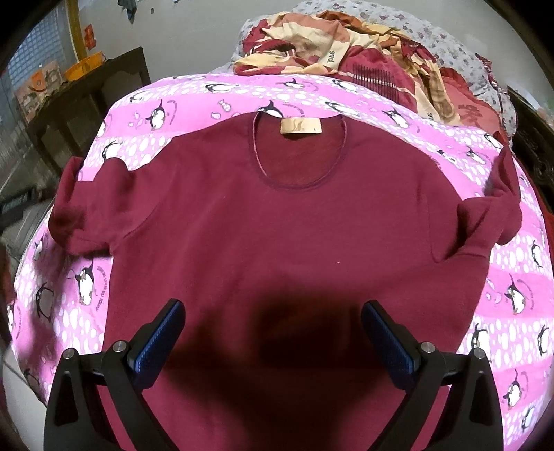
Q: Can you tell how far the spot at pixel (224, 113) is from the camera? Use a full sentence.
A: The spot at pixel (224, 113) has a depth from the camera of 24.6 centimeters.
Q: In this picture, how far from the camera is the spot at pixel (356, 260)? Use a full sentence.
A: Along the camera's viewing axis, the spot at pixel (356, 260) is 17.5 centimeters out.
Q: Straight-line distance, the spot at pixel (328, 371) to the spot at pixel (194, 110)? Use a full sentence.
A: Between the spot at pixel (328, 371) and the spot at pixel (194, 110), the distance is 34.3 centimeters.
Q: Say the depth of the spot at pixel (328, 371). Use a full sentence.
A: The camera is separated from the spot at pixel (328, 371) by 13.1 centimeters.
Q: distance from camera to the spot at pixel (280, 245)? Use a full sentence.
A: Measured from the camera, the spot at pixel (280, 245) is 19.1 centimeters away.
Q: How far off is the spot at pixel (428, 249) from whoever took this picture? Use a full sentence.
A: The spot at pixel (428, 249) sits 16.8 centimeters from the camera.
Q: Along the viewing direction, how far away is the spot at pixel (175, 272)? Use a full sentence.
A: As far as I can tell, the spot at pixel (175, 272) is 18.3 centimeters from the camera.
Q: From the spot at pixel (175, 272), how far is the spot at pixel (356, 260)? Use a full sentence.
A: Measured in 3D, the distance from the spot at pixel (175, 272) to the spot at pixel (356, 260) is 16.4 centimeters.
